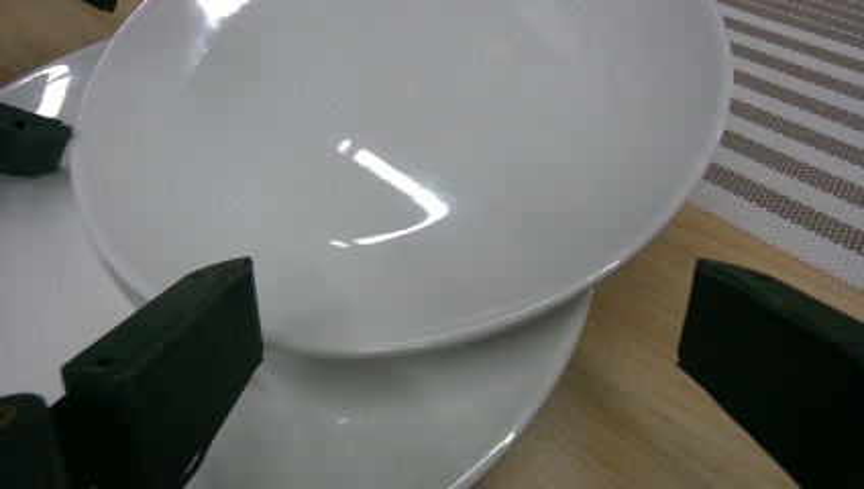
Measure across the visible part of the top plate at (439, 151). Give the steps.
Physical span ≈ 14.7 cm
Edges: (74, 178), (697, 178)
Span in pixels = 697 − 74 = 623 px
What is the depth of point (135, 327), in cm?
6.1
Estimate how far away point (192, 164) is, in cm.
13.2
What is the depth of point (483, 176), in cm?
12.9
